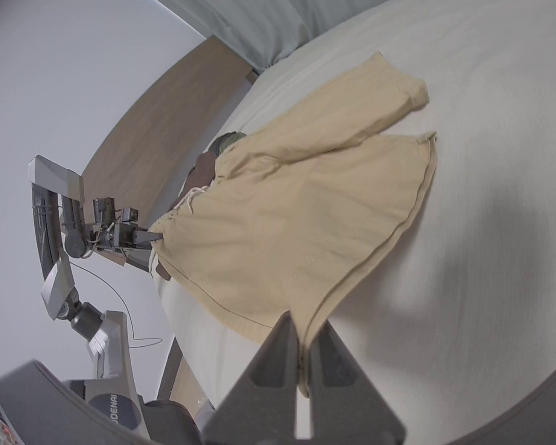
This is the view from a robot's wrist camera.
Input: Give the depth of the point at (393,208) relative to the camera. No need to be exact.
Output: Approximately 14 centimetres.
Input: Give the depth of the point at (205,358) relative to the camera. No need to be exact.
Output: Approximately 26 centimetres.
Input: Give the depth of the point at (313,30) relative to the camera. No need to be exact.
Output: Approximately 81 centimetres.
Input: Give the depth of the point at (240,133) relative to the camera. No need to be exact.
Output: Approximately 61 centimetres.
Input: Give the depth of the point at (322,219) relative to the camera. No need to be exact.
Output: Approximately 18 centimetres.
